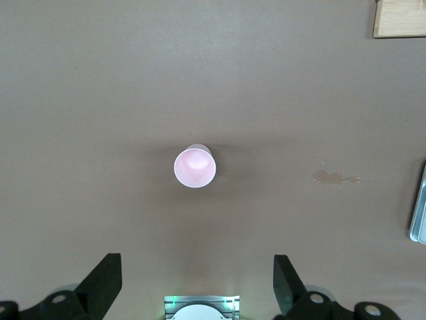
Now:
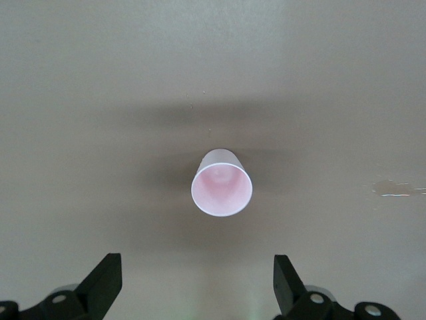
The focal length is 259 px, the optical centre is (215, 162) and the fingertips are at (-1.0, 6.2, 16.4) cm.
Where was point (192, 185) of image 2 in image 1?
[175, 163]
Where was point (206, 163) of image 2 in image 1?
[185, 149]
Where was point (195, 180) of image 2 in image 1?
[177, 160]
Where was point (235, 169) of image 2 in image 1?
[205, 155]
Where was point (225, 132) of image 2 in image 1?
[200, 131]
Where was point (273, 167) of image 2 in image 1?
[235, 159]
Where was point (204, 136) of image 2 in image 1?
[185, 134]
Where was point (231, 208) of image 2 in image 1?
[202, 182]
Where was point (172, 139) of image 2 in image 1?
[163, 136]
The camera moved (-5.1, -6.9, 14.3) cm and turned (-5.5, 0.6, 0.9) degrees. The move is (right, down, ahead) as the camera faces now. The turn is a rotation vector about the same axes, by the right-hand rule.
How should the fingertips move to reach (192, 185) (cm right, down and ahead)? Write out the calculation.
Match in image 1: (175, 163)
Lens distortion: small
With the camera's turn undone = (175, 163) rotated by (5.5, -0.6, -0.9) degrees = (172, 139)
Parallax in y = 139 - 185 = -46 px
Pixels from centre = 139 - 162 = -23 px
Depth = (focal length * move down - pixels from centre * move ahead) / parallax = (259 * (-6.9) - (-23) * 14.3) / (-46) = (-1787.1 - (-328.9)) / (-46) = -1458.2 / (-46) = 31.7 cm
Right of the camera = (x - centre x) * depth / focal length = (192 - 215) * 31.7 / 259 = -2.8 cm
Down from the camera = (y - centre y) * depth / focal length = (185 - 162) * 31.7 / 259 = 2.8 cm
From the fingertips = (right, down, depth) - fingertips = (-2.8, 2.8, 31.7) - (-1.0, 6.2, 16.4) = (-1.8, -3.4, 15.3) cm
Is that point where the fingertips would close? no
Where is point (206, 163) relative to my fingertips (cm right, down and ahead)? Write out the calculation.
Match in image 1: (185, 149)
Lens distortion: small
With the camera's turn undone = (185, 149) rotated by (5.5, -0.6, -0.9) degrees = (182, 124)
Parallax in y = 124 - 163 = -39 px
Pixels from centre = 124 - 162 = -38 px
Depth = (focal length * move down - pixels from centre * move ahead) / parallax = (259 * (-6.9) - (-38) * 14.3) / (-39) = (-1787.1 - (-543.4)) / (-39) = -1243.7 / (-39) = 31.9 cm
Right of the camera = (x - centre x) * depth / focal length = (206 - 215) * 31.9 / 259 = -1.1 cm
Down from the camera = (y - centre y) * depth / focal length = (163 - 162) * 31.9 / 259 = 0.1 cm
From the fingertips = (right, down, depth) - fingertips = (-1.1, 0.1, 31.9) - (-1.0, 6.2, 16.4) = (-0.1, -6.1, 15.5) cm
Is that point where the fingertips would close? no
